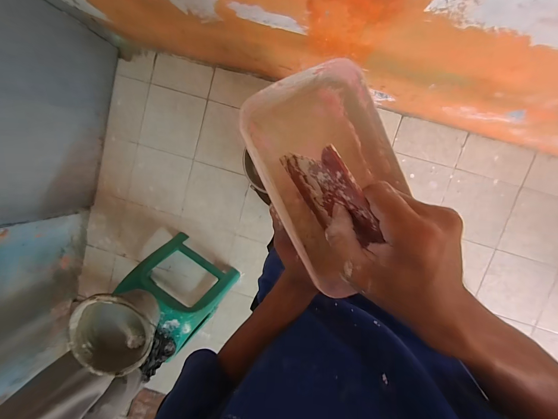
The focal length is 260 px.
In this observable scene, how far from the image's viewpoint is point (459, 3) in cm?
47.7

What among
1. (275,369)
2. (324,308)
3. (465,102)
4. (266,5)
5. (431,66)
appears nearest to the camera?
(275,369)

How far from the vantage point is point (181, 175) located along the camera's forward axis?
4.373ft

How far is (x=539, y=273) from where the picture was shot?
4.159 feet

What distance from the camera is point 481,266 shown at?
3.963 feet

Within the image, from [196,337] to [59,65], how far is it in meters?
1.39

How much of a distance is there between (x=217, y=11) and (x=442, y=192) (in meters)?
1.14

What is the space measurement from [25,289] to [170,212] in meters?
0.65

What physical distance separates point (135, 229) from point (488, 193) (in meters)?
1.69

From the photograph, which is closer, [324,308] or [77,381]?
[324,308]

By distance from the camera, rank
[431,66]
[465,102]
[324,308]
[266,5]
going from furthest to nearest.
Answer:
[465,102] > [431,66] > [266,5] > [324,308]

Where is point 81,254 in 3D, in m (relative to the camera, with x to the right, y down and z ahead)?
(-1.016, 0.231, 1.357)

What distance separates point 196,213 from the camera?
137.7 cm

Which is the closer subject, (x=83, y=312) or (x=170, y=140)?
(x=83, y=312)

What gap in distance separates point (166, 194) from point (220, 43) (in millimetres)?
738

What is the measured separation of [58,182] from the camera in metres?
1.19

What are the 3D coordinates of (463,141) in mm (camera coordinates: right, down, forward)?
(823, -305, 1185)

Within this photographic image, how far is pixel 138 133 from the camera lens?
52.61 inches

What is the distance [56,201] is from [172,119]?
2.079 feet

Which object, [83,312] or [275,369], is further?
[83,312]

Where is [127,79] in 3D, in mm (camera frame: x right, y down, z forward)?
(-755, -646, 1307)

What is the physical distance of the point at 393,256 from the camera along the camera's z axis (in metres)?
0.17

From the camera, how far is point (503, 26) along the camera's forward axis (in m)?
0.50
